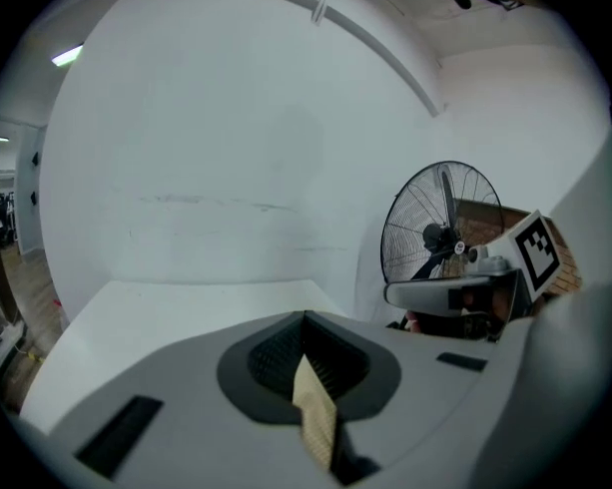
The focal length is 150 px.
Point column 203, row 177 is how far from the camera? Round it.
37 cm.
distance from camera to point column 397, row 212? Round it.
60 cm.
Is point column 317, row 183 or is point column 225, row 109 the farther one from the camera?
Point column 317, row 183.
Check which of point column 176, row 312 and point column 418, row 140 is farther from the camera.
Point column 418, row 140.
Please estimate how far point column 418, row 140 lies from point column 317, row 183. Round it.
94 cm.
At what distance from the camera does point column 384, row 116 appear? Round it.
60 cm.
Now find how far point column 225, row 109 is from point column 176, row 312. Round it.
61 cm.
